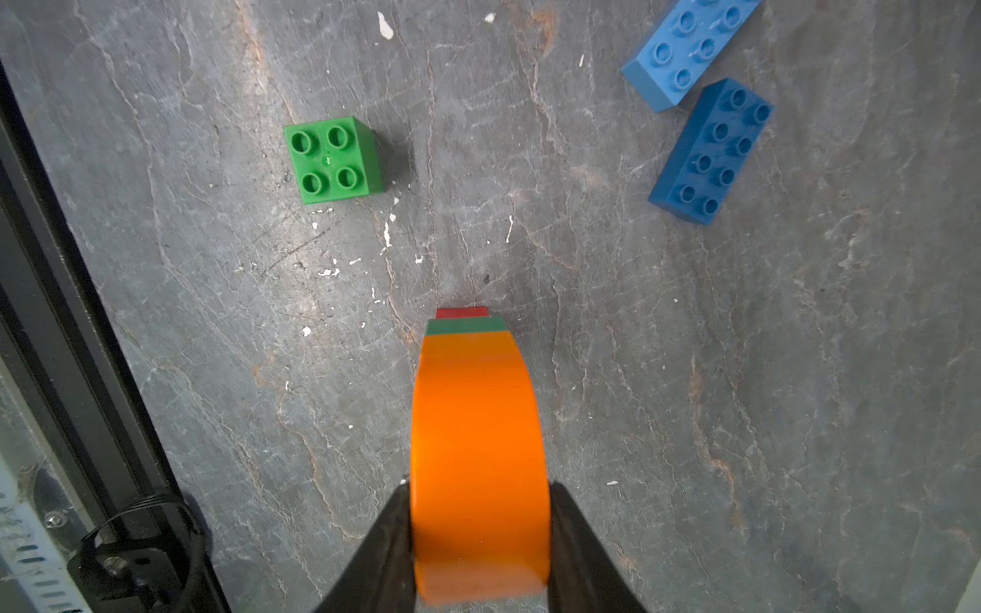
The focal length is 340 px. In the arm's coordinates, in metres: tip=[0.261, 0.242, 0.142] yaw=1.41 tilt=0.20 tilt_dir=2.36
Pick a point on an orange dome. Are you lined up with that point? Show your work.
Orange dome: pixel (479, 425)
Spot straight below the gripper: (482, 501)
Error right in the image ≈ -0.001 m
Error up in the image ≈ 0.025 m
Image right, in the arm's axes = (cos(yaw), sin(yaw)) = (cos(1.41), sin(1.41)) = (0.160, 0.987)
Image up, in the arm's axes = (-sin(yaw), cos(yaw)) = (-0.987, 0.160)
Move = error right · image right + error up · image up = -0.001 · (0.160, 0.987) + 0.025 · (-0.987, 0.160) = (-0.025, 0.003) m
New position = tip + move = (0.261, 0.242) + (-0.025, 0.003) = (0.236, 0.245) m
Distance to move = √((-0.025)² + 0.003²) = 0.025 m
Lined up (within 0.02 m)? 0.025 ≥ 0.02, so no
